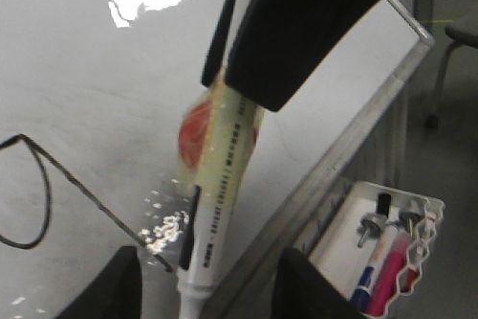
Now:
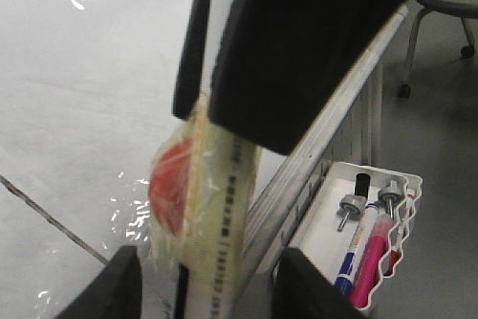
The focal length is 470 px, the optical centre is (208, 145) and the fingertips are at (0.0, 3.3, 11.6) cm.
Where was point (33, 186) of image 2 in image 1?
[89, 177]
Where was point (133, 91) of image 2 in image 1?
[174, 101]
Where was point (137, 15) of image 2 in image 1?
[179, 35]
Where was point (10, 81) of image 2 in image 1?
[72, 88]
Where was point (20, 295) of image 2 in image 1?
[73, 268]
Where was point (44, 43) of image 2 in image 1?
[100, 56]
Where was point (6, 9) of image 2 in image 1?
[69, 26]
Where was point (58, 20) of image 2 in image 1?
[112, 37]
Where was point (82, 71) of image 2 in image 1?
[132, 81]
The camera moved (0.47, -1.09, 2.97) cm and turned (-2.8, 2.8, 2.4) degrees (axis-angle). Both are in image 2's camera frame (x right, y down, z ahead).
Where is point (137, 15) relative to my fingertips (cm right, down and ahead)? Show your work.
Match in image 1: (179, 35)
Lens distortion: small
Without the rotation = (179, 35) rotated by (2.8, -2.8, -2.4) degrees = (150, 12)
Disparity in x = 150 − 137 = 13 px
Pixels from centre = 150 − 208 = -58 px
Depth = (focal length × move right − pixels from centre × move ahead) ÷ disparity = (470 × 0.47 − (-58) × 2.97) ÷ 13 = (220.9 − (-172.26)) ÷ 13 = 393.16 ÷ 13 = 30.2 cm
Right of the camera = (x − centre x) × depth ÷ focal length = (137 − 208) × 30.2 ÷ 470 = -4.6 cm
Down from the camera = (y − centre y) × depth ÷ focal length = (15 − 145) × 30.2 ÷ 470 = -8.4 cm
Offset = (right, down, depth) − fingertips = (-4.6, -8.4, 30.2) − (0.0, 3.3, 11.6) = (-4.6, -11.7, 18.6) cm
Is that point where the fingertips would close? no
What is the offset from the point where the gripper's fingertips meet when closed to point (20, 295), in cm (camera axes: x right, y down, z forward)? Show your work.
Match in image 1: (73, 268)
Lens distortion: small
Without the rotation = (73, 268) rotated by (2.8, -2.8, -2.4) degrees = (54, 251)
Disparity in y = 251 − 295 = -44 px
Pixels from centre = 251 − 145 = 106 px
Depth = (focal length × move down − pixels from centre × move ahead) ÷ disparity = (470 × (-1.09) − 106 × 2.97) ÷ (-44) = (-512.3 − 314.82) ÷ (-44) = -827.12 ÷ (-44) = 18.8 cm
Right of the camera ≈ -7.4 cm
Down from the camera ≈ 5.9 cm
Offset = (right, down, depth) − fingertips = (-7.4, 5.9, 18.8) − (0.0, 3.3, 11.6) = (-7.4, 2.6, 7.2) cm
Is that point where the fingertips would close? no
